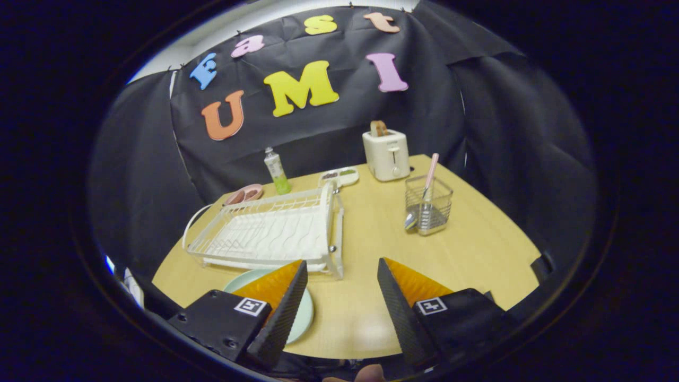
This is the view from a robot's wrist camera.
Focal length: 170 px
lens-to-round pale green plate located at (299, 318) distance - 0.182 m
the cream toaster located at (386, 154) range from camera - 0.532 m
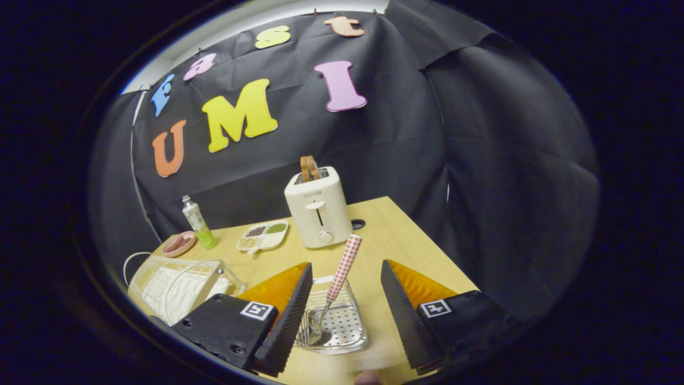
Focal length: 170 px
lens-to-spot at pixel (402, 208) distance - 0.777 m
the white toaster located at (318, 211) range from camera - 0.359 m
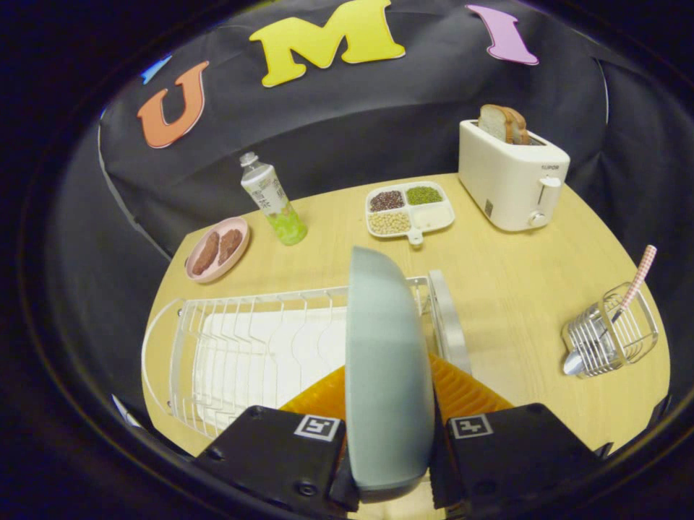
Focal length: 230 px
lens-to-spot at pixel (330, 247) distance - 0.442 m
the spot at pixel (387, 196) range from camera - 0.490 m
